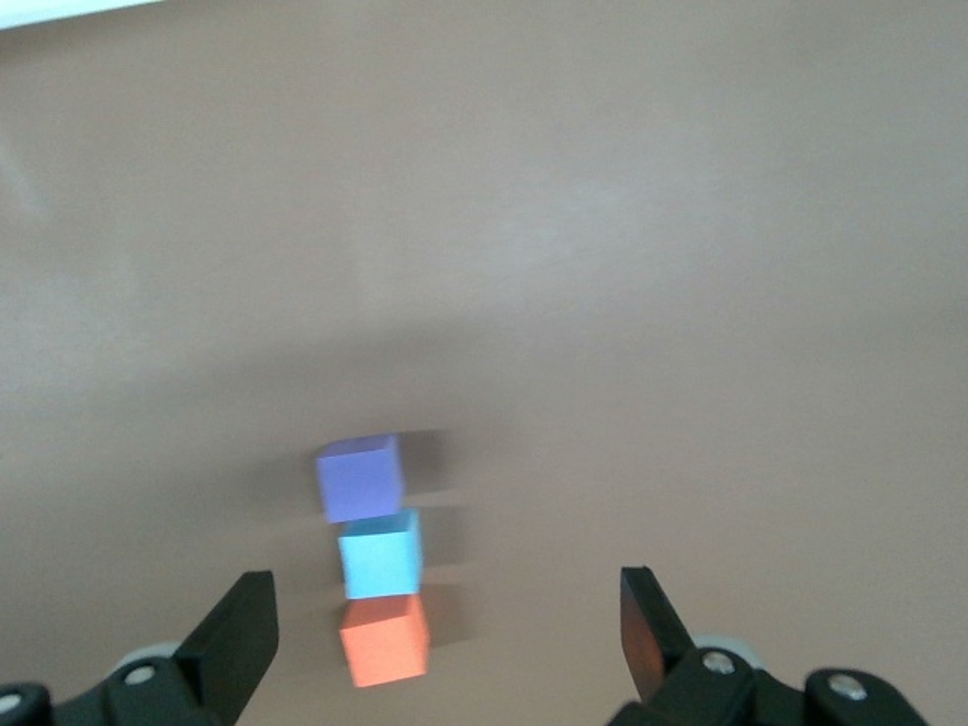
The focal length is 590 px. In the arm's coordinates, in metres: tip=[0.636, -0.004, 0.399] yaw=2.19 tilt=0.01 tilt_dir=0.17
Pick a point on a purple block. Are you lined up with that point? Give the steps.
Purple block: at (362, 477)
Spot straight below the gripper: (473, 376)
Offset right in the image ≈ -0.097 m
Offset up in the image ≈ -0.078 m
Image right, in the arm's axes = (cos(yaw), sin(yaw)) = (cos(2.19), sin(2.19)) = (-0.580, 0.814)
Image up, in the arm's axes = (-sin(yaw), cos(yaw)) = (-0.814, -0.580)
Move = offset right × image right + offset up × image up = -0.097 × (-0.580, 0.814) + (-0.078) × (-0.814, -0.580) = (0.120, -0.034) m
Target = tip + move = (0.636, -0.004) + (0.120, -0.034) = (0.756, -0.038) m
Length of the move = √(0.120² + (-0.034)²) = 0.125 m
Lined up (within 0.02 m)? 0.125 ≥ 0.02, so no
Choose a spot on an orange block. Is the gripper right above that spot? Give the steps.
Orange block: at (384, 640)
Spot straight below the gripper: (473, 376)
Offset right in the image ≈ -0.085 m
Offset up in the image ≈ -0.234 m
Image right, in the arm's axes = (cos(yaw), sin(yaw)) = (cos(2.19), sin(2.19)) = (-0.580, 0.814)
Image up, in the arm's axes = (-sin(yaw), cos(yaw)) = (-0.814, -0.580)
Move = offset right × image right + offset up × image up = -0.085 × (-0.580, 0.814) + (-0.234) × (-0.814, -0.580) = (0.240, 0.067) m
Target = tip + move = (0.636, -0.004) + (0.240, 0.067) = (0.876, 0.063) m
Length of the move = √(0.240² + 0.067²) = 0.249 m
Lined up (within 0.02 m)? 0.249 ≥ 0.02, so no
